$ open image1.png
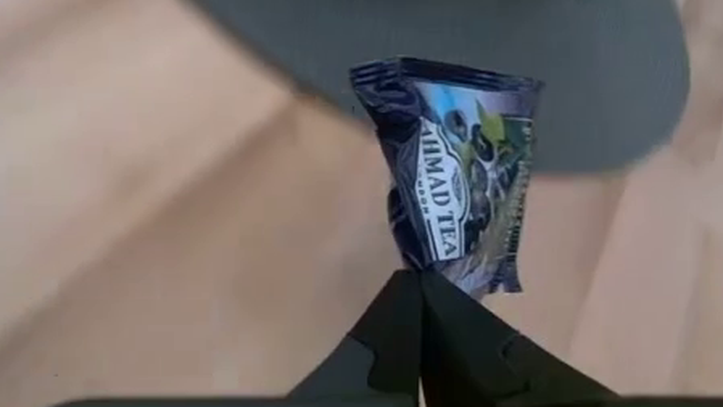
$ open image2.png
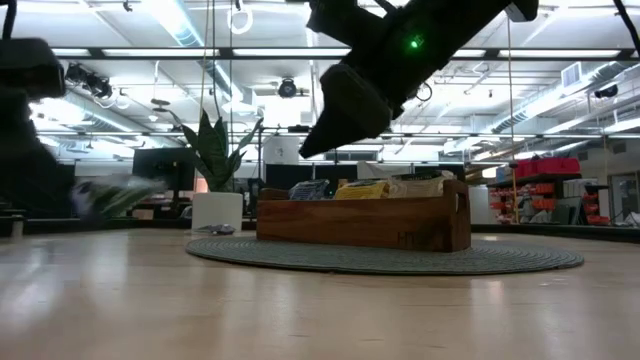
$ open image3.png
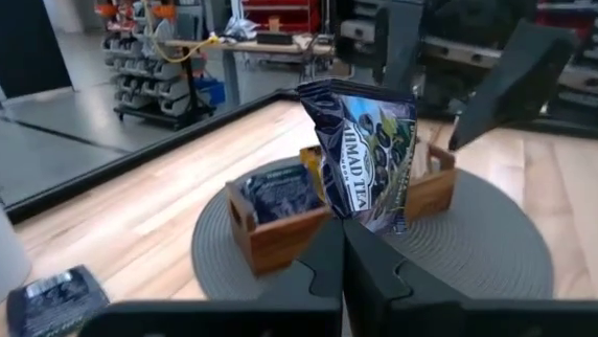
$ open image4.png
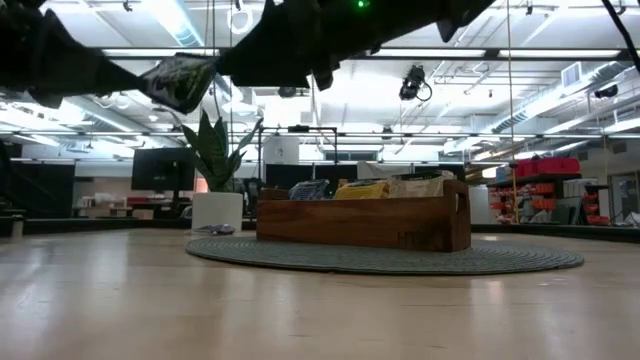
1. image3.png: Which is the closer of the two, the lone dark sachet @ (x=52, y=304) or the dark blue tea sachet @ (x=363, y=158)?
The dark blue tea sachet
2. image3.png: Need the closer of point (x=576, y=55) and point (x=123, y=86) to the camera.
Point (x=576, y=55)
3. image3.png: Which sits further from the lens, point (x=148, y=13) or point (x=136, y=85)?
Point (x=136, y=85)
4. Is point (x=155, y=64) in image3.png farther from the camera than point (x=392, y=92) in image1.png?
Yes
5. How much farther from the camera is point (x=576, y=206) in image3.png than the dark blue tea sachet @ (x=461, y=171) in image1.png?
0.270m
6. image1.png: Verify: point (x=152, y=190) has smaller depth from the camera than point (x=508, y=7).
Yes
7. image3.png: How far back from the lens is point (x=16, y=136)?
About 3.211m
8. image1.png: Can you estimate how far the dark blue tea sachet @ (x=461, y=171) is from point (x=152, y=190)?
About 0.096m
